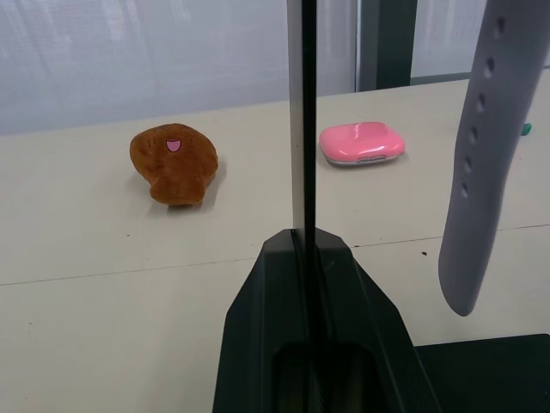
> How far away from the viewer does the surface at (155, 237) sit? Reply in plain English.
I'd estimate 269 millimeters.
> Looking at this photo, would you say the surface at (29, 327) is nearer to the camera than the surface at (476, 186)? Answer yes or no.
no
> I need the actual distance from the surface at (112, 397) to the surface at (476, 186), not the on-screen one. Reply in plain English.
Just about 176 millimeters.
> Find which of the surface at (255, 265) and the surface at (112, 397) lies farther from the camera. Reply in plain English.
That would be the surface at (112, 397).
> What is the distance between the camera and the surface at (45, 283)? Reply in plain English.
236 millimeters or so.
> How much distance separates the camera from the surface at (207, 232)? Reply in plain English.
Roughly 266 millimeters from the viewpoint.
